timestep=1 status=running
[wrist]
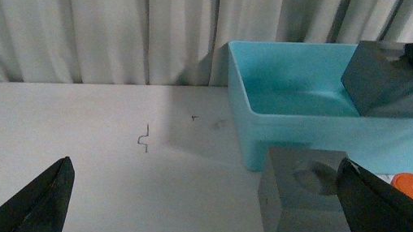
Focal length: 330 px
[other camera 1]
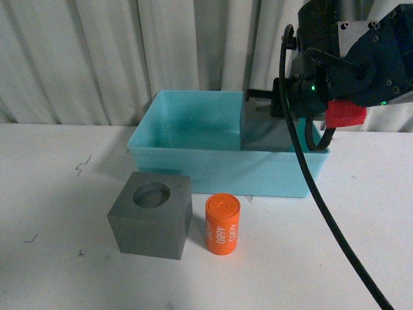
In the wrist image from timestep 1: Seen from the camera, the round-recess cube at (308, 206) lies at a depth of 31 cm.
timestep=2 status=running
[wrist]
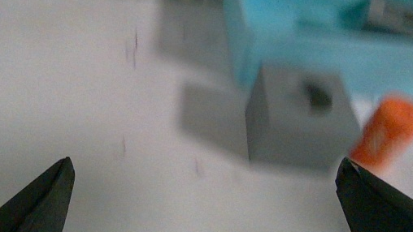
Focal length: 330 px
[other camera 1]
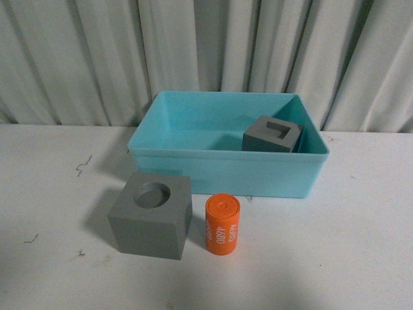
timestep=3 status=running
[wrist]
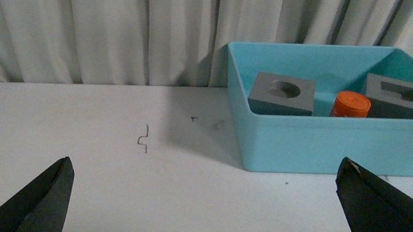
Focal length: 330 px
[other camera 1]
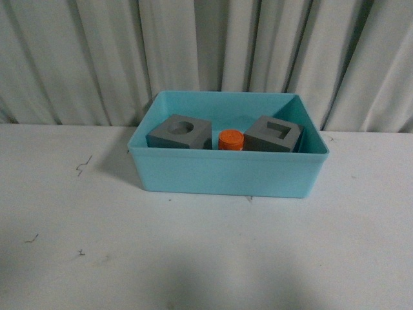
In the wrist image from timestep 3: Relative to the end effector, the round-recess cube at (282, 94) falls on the right.
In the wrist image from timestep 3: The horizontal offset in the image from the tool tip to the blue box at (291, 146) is 15 cm right.
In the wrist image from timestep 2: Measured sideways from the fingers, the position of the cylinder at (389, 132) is 21 cm right.
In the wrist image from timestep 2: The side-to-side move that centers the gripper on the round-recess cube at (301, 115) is 13 cm right.
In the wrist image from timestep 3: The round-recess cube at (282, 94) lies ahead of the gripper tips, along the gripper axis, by 35 cm.
